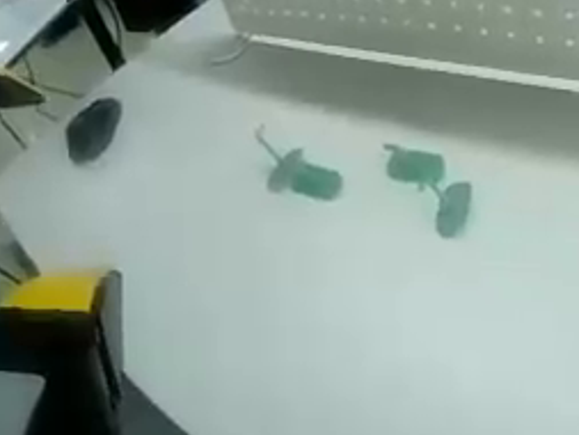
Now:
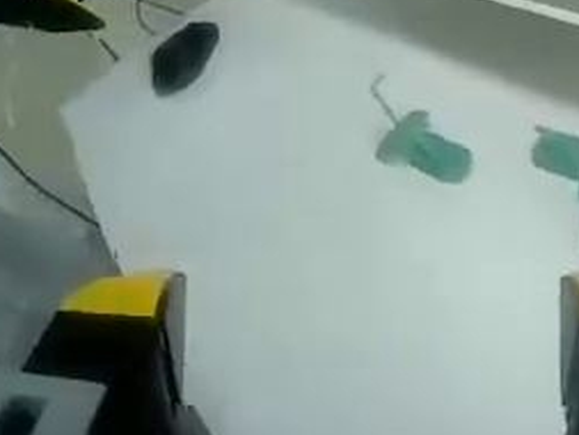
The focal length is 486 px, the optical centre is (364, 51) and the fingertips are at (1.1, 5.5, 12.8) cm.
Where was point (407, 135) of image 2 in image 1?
[289, 168]
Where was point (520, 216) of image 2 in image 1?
[381, 219]
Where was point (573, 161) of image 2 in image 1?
[420, 170]
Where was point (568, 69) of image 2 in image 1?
[418, 103]
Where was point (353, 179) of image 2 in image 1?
[246, 209]
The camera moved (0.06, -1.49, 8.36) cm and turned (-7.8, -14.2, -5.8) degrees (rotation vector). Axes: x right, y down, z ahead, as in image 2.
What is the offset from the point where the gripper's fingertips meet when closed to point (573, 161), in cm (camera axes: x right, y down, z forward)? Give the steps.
In image 1: (420, 170)
Lens distortion: too large to triangulate
Estimated depth ≈ 26.3 cm
Right of the camera ≈ 12.3 cm
Down from the camera ≈ 6.5 cm
Offset = (right, down, depth) - fingertips = (12.3, 6.5, 26.3) - (1.1, 5.5, 12.8) = (11.2, 1.0, 13.5) cm
Between the fingers? no
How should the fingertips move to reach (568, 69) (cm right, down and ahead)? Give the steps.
In image 1: (418, 103)
Lens distortion: too large to triangulate
Estimated depth ≈ 33.1 cm
Right of the camera ≈ 14.8 cm
Down from the camera ≈ 1.3 cm
Offset = (right, down, depth) - fingertips = (14.8, 1.3, 33.1) - (1.1, 5.5, 12.8) = (13.7, -4.2, 20.3) cm
Between the fingers? no
